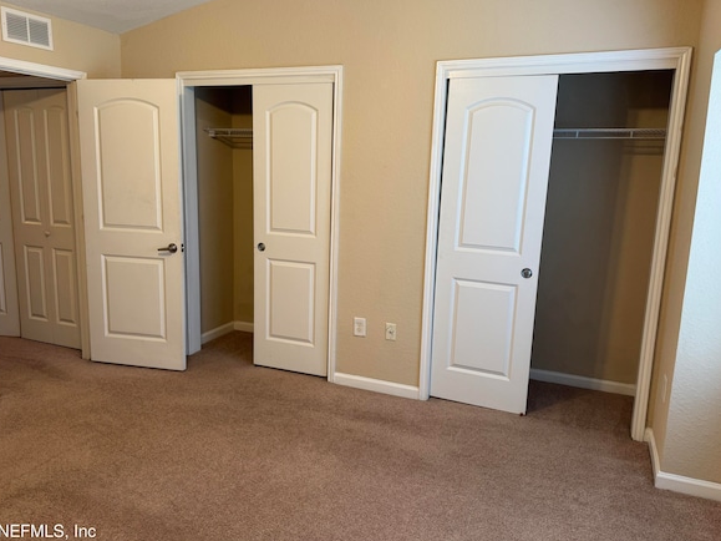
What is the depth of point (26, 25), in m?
3.197
